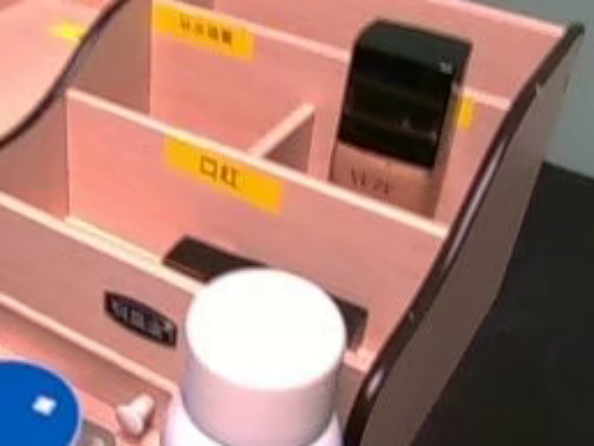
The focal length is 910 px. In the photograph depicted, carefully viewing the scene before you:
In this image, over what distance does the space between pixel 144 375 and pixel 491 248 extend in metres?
0.142

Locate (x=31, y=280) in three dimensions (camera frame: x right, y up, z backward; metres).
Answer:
(-0.098, -0.021, -0.326)

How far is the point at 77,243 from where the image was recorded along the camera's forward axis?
30.3cm

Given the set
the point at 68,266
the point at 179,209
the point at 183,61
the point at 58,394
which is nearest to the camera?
the point at 58,394

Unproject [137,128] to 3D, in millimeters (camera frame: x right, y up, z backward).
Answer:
(-61, 36, -342)

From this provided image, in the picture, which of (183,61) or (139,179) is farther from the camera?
(183,61)

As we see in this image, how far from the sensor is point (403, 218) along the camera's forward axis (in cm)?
30.8

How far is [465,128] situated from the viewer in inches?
13.68

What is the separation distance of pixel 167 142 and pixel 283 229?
0.055m

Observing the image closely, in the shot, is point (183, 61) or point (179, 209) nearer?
point (179, 209)

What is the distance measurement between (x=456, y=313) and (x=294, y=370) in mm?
165

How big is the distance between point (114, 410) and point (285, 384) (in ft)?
0.592

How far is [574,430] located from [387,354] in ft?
0.503

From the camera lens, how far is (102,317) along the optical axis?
1.035 feet

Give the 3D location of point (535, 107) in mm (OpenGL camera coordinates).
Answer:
(80, 39, -324)

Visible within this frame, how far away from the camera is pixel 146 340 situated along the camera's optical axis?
1.016ft

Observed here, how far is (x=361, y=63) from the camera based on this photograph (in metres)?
0.320

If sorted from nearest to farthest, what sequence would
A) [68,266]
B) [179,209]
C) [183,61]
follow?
[68,266]
[179,209]
[183,61]

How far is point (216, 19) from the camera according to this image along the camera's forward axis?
376 mm

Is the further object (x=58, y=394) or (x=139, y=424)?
(x=139, y=424)

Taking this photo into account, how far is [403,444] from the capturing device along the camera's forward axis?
35.1 cm

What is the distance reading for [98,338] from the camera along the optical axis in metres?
0.324

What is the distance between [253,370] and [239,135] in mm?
224
